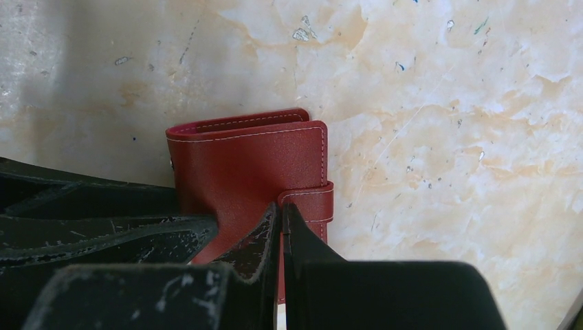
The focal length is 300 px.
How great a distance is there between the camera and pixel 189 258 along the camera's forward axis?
13.7 centimetres

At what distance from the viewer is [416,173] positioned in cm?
18.6

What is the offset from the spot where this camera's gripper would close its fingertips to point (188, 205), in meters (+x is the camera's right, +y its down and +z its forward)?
(-0.048, -0.001, 0.000)

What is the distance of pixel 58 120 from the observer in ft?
0.454

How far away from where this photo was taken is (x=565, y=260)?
0.782 feet

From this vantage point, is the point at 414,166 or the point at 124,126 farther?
the point at 414,166

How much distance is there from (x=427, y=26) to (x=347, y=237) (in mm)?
131

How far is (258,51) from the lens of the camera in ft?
0.482

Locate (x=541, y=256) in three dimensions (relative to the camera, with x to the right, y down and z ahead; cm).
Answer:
(19.7, 7.0, 23.2)

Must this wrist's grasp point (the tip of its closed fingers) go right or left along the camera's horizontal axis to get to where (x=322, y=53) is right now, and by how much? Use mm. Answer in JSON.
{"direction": "right", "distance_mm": 20}

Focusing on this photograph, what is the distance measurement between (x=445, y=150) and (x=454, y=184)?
2.6 cm

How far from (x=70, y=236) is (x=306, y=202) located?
101 mm

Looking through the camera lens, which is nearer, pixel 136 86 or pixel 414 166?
pixel 136 86

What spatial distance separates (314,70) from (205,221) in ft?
0.306

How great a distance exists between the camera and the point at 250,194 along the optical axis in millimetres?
150

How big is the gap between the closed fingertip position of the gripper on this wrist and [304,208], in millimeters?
14

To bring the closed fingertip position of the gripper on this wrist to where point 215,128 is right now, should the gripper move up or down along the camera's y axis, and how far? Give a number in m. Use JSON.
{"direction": "up", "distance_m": 0.040}

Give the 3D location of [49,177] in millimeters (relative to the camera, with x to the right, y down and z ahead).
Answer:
(-90, 4, 109)

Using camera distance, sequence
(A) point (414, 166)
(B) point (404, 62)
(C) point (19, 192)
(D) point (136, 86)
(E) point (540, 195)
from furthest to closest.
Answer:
(E) point (540, 195)
(A) point (414, 166)
(B) point (404, 62)
(D) point (136, 86)
(C) point (19, 192)

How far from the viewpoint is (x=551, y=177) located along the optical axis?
0.209 metres

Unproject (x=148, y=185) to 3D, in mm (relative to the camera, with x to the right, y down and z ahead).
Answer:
(-67, 9, 140)

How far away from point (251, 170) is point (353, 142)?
6.3cm

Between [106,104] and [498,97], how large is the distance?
0.220m

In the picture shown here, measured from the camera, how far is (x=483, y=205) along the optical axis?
20.5 centimetres

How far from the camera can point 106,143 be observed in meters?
0.146

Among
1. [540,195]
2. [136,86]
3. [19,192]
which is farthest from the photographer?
[540,195]
